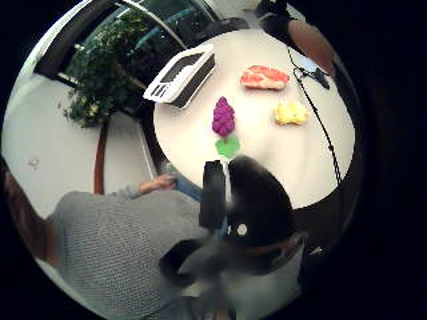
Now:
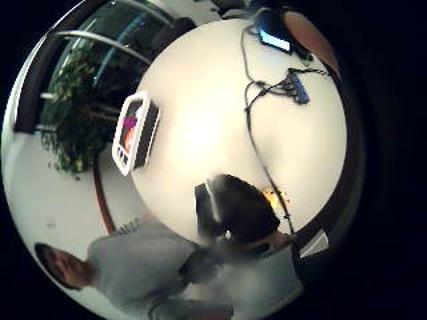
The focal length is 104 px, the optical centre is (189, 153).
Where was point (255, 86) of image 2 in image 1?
[299, 70]
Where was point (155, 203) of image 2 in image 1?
[181, 152]
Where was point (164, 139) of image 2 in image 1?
[214, 88]
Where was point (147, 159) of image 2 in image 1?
[187, 103]
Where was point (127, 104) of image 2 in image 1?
[178, 58]
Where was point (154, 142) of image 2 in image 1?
[199, 91]
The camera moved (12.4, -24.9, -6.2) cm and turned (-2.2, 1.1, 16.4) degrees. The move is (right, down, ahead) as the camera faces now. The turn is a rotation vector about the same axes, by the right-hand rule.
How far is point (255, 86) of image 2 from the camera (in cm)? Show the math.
Same point in image 1: (299, 70)
Lens distortion: too large to triangulate
Estimated depth ≈ 24.2 cm
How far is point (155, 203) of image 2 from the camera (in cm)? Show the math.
Same point in image 1: (181, 152)
Lens distortion: too large to triangulate
Estimated depth ≈ 45.1 cm
